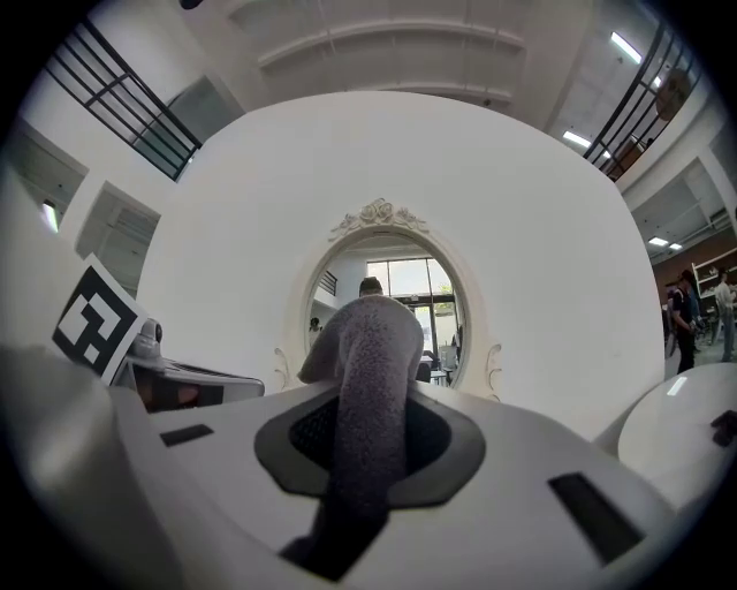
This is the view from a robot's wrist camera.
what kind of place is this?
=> a big indoor space with white walls and upper-level railings
depth of the point seen at <369, 369>
Answer in cm.
=> 7.6
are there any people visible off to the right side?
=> yes, a couple of people are standing in the background on the right.
Does the camera see the point at <389, 349> at a greater distance than the point at <416, 198>? Return a boolean.
=> false
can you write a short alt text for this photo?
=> a fisheye view over a white gripper facing a round mirror with an ornate cream frame.
Between the point at <416, 198> and the point at <525, 217>, how far is it? Answer in cm.
=> 38.7
